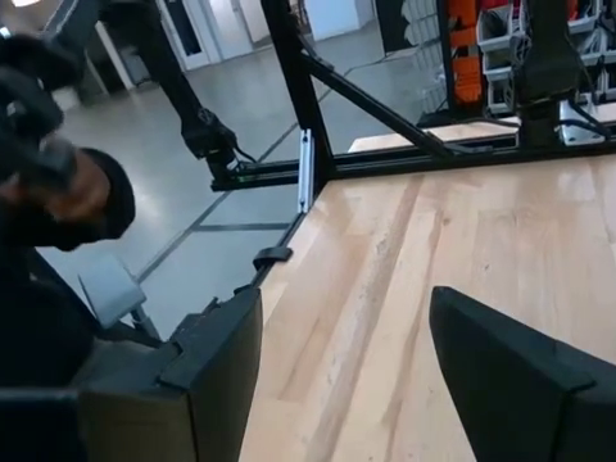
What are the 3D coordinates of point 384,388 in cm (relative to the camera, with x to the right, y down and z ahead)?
(7.2, 14.9, 39.1)

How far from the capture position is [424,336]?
1.402ft

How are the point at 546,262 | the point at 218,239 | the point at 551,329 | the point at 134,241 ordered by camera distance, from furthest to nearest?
the point at 134,241
the point at 218,239
the point at 546,262
the point at 551,329

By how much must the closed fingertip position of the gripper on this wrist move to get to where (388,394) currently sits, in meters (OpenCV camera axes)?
(0.065, 0.133, 0.276)

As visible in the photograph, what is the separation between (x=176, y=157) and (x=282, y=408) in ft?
12.92

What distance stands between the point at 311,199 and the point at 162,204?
2.67m

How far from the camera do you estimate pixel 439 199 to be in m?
0.63

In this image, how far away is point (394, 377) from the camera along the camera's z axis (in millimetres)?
397

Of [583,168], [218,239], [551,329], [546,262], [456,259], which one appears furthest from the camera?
[218,239]

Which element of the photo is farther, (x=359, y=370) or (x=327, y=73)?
(x=327, y=73)

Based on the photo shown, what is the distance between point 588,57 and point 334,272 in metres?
1.96

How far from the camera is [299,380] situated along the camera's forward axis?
0.43 meters

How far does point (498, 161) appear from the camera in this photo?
66.1 centimetres

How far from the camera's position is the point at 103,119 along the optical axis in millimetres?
5299

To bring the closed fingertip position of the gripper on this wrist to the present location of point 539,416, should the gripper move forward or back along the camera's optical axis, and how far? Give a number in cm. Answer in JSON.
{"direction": "back", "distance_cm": 4.5}

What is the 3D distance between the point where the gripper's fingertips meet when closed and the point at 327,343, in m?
0.37

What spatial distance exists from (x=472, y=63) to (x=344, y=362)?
2516 mm

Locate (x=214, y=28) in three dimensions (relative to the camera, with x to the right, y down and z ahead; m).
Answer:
(-1.221, -2.644, 5.396)

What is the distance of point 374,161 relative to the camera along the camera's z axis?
769 mm

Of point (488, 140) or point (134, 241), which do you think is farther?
point (134, 241)

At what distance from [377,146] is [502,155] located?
260 mm

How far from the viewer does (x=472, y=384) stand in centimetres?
8.4

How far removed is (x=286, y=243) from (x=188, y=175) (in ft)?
10.11

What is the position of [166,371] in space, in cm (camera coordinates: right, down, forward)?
(-2.2, 2.1, 6.2)

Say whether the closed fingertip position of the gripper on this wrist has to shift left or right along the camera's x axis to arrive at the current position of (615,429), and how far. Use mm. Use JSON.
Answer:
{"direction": "right", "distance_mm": 28}

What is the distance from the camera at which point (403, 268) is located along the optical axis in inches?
20.64
